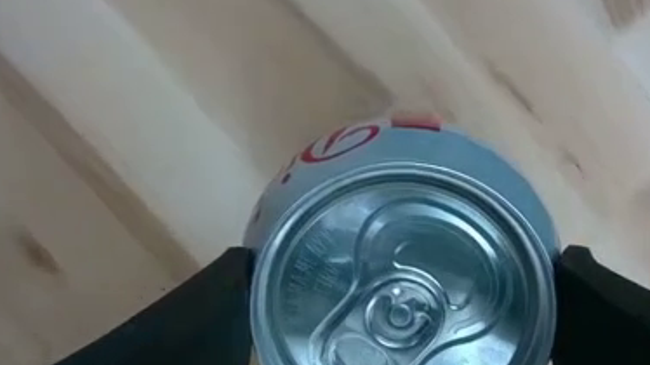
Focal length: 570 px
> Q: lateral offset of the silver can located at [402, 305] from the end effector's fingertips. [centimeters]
Left 0.2 cm.
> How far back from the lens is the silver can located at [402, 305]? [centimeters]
10.3 cm.
